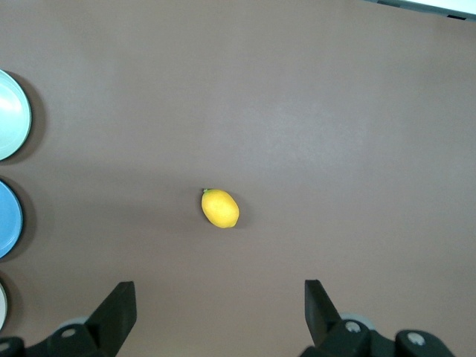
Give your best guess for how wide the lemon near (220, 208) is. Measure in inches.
2.8 in
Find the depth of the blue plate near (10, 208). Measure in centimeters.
Looks like 60.4 cm.
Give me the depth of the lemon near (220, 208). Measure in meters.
0.553 m or so.
